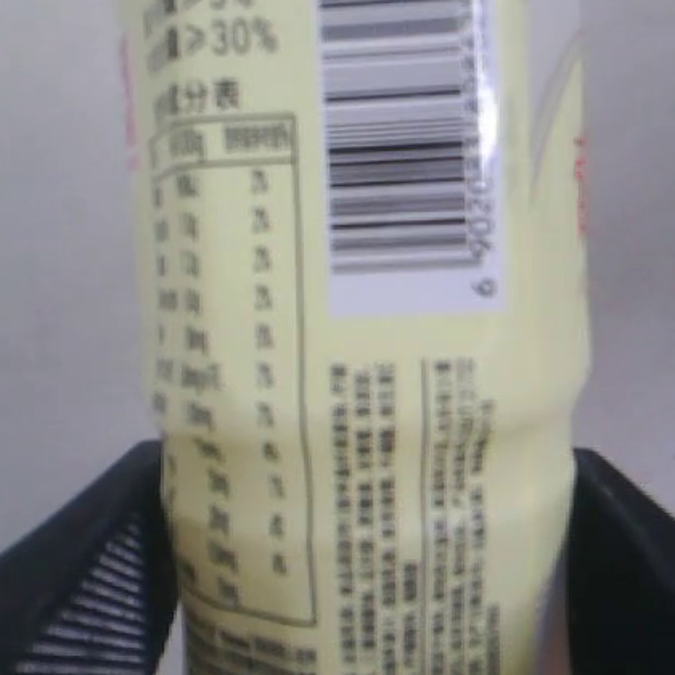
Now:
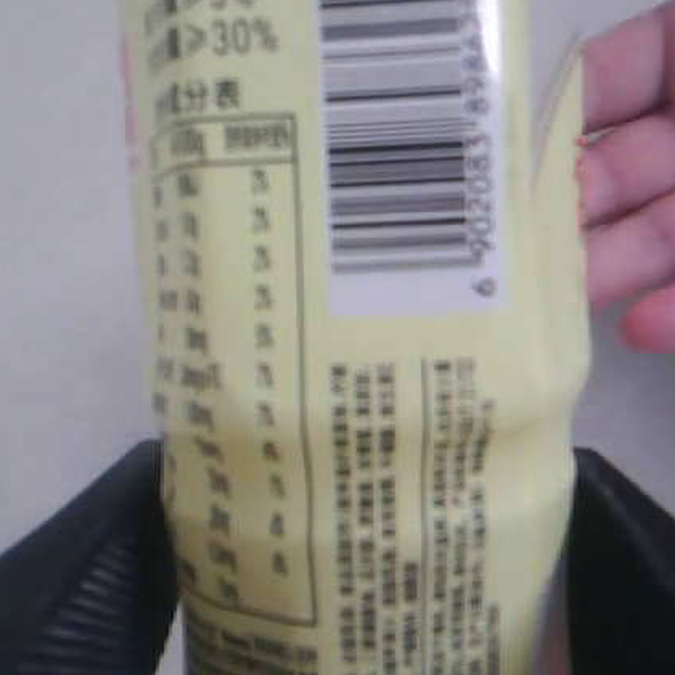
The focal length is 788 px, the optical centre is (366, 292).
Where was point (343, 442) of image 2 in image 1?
moved
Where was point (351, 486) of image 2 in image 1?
moved
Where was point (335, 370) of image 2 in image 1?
moved
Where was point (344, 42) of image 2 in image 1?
moved
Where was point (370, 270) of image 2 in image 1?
moved
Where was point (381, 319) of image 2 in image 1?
moved
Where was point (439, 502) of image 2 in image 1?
moved
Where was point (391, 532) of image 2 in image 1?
moved
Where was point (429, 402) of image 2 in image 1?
moved
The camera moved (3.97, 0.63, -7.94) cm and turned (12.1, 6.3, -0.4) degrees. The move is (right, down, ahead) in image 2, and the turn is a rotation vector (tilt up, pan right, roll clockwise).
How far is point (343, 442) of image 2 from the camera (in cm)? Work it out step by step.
Same point in image 1: it moved, so can't triangulate
Depth by eye ≈ 8.1 cm
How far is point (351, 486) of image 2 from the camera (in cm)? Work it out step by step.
Same point in image 1: it moved, so can't triangulate
Depth by eye ≈ 8.2 cm
